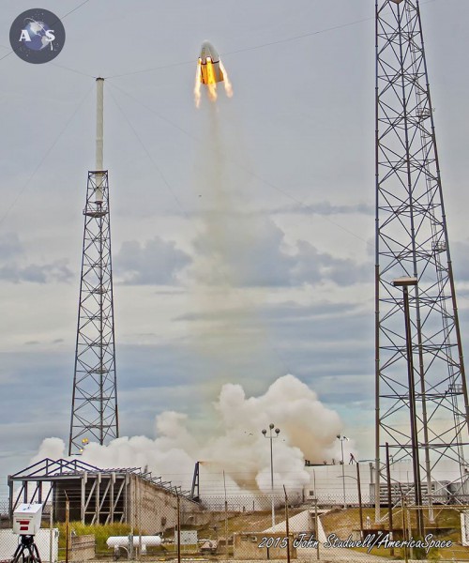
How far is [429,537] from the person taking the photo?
136 feet

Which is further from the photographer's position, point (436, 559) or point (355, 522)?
point (355, 522)

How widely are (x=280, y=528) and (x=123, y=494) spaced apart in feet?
59.9

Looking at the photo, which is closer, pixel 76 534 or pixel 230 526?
pixel 76 534

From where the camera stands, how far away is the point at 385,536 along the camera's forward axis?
45.4 meters

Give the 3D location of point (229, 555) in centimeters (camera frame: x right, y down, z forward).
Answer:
(-25, 1312, 4353)

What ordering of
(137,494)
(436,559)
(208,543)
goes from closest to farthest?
(436,559) → (208,543) → (137,494)

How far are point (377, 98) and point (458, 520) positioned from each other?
30.5 meters

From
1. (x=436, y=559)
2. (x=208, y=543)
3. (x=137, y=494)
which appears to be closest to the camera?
(x=436, y=559)

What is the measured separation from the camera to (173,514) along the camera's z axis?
77875 millimetres

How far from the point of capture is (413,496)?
6919 centimetres

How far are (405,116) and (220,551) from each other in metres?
31.9

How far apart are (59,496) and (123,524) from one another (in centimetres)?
1254

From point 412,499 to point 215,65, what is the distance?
36.5m

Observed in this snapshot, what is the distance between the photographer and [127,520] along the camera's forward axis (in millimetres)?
68562

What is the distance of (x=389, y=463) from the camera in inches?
2088

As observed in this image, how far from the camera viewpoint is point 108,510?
72562mm

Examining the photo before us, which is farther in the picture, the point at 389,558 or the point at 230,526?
the point at 230,526

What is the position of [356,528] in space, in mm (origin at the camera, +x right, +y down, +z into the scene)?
(8497, 17158, 63188)

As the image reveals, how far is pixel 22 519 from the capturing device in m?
31.4

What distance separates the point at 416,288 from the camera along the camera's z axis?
197 ft

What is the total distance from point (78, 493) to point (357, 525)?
2200cm

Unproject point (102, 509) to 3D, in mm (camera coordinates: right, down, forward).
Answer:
(-10515, 18149, 72625)
